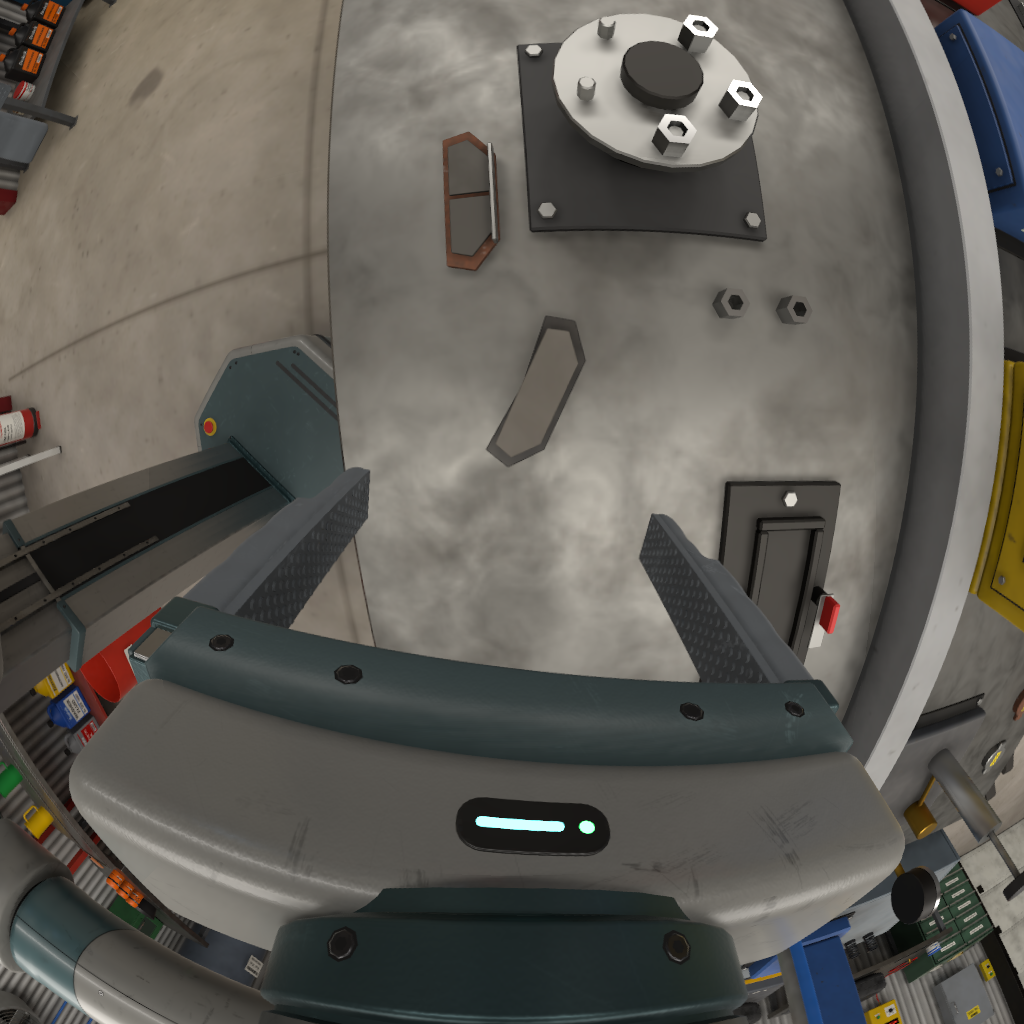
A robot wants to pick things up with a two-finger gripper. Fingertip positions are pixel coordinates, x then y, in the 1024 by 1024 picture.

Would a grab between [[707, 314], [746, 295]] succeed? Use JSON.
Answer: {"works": true}

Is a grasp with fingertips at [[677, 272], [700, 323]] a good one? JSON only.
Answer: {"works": false, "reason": "misses"}

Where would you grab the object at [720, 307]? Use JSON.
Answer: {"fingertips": [[716, 279], [737, 330]]}

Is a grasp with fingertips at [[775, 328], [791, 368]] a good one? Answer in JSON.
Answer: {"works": false, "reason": "misses"}

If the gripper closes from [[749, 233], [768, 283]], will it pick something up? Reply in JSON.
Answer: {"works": false, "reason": "misses"}

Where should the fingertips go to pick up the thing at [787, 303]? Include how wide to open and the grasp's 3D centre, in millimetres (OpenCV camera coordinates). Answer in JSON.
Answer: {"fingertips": [[782, 285], [796, 337]], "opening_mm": 46, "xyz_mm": [235, -169, 317]}

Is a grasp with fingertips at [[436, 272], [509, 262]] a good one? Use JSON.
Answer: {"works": false, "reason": "slips"}

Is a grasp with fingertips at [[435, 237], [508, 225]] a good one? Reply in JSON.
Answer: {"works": true}

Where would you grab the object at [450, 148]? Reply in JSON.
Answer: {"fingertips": [[427, 223], [516, 217]]}

